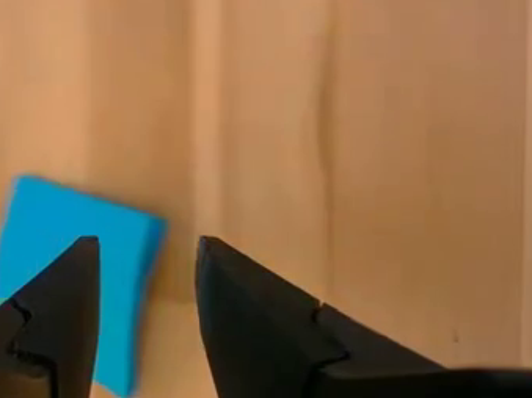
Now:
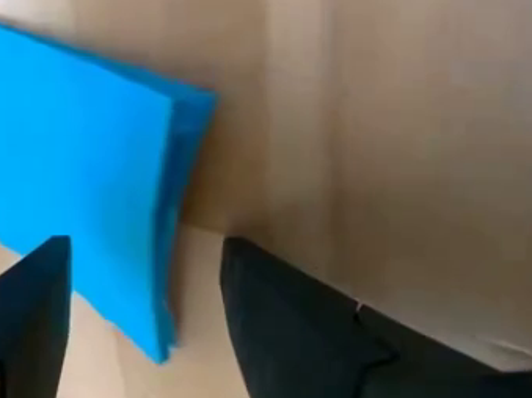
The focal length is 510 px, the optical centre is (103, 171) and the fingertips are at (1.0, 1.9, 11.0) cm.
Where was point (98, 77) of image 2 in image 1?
[101, 208]
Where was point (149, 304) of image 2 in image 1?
[127, 351]
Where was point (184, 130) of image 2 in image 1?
[155, 236]
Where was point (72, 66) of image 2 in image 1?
[84, 202]
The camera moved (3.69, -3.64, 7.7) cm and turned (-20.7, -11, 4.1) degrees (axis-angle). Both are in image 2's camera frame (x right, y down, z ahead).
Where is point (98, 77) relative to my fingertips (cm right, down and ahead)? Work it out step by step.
Same point in image 1: (101, 208)
Lens distortion: small
Corrected for the turn = (101, 208) rotated by (20.7, 11, -4.1) degrees = (199, 14)
Shift in x = 199 - 98 = 101 px
Pixels from centre = 199 - 103 = 96 px
Depth = (focal length × move right - pixels from centre × move ahead) / shift = (510 × 3.69 - 96 × 7.7) / 101 = (1881.9 - 739.2) / 101 = 1142.7 / 101 = 11.3 cm
Right of the camera = (x - centre x) × depth / focal length = (98 - 103) × 11.3 / 510 = -0.1 cm
Down from the camera = (y - centre y) × depth / focal length = (77 - 171) × 11.3 / 510 = -2.1 cm
Offset = (right, down, depth) - fingertips = (-0.1, -2.1, 11.3) - (1.0, 1.9, 11.0) = (-1.1, -4.0, 0.3) cm
Between the fingers? no
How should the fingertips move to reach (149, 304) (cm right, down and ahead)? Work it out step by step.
Same point in image 1: (127, 351)
Lens distortion: small
Corrected for the turn = (127, 351) rotated by (20.7, 11, -4.1) degrees = (230, 156)
Shift in y = 156 - 304 = -148 px
Pixels from centre = 156 - 171 = -15 px
Depth = (focal length × move down - pixels from centre × move ahead) / shift = (510 × (-3.64) - (-15) × 7.7) / (-148) = (-1856.4 - (-115.5)) / (-148) = -1740.9 / (-148) = 11.8 cm
Right of the camera = (x - centre x) × depth / focal length = (149 - 103) × 11.8 / 510 = 1.1 cm
Down from the camera = (y - centre y) × depth / focal length = (304 - 171) × 11.8 / 510 = 3.1 cm
Offset = (right, down, depth) - fingertips = (1.1, 3.1, 11.8) - (1.0, 1.9, 11.0) = (0.1, 1.2, 0.8) cm
Between the fingers? maybe
